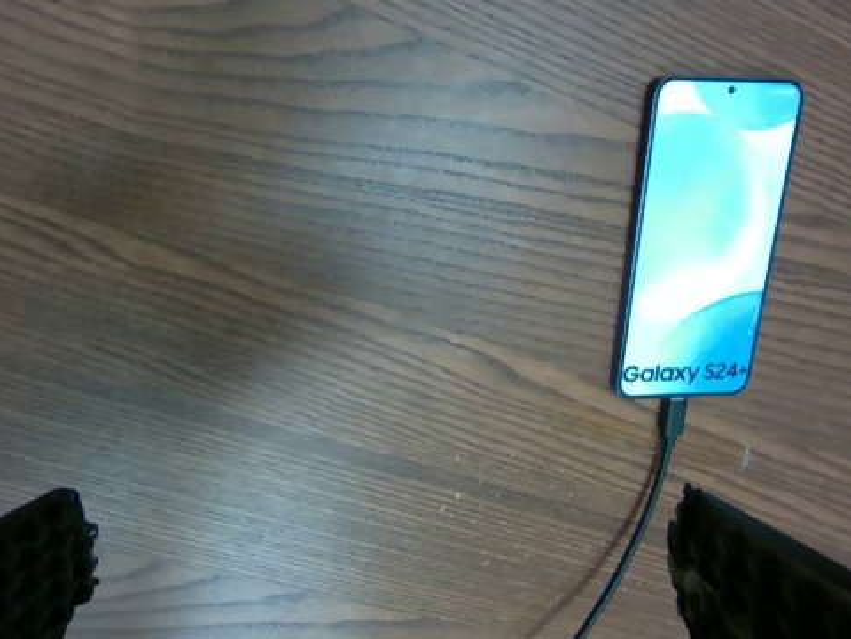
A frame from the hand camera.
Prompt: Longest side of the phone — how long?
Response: 15.7 centimeters.

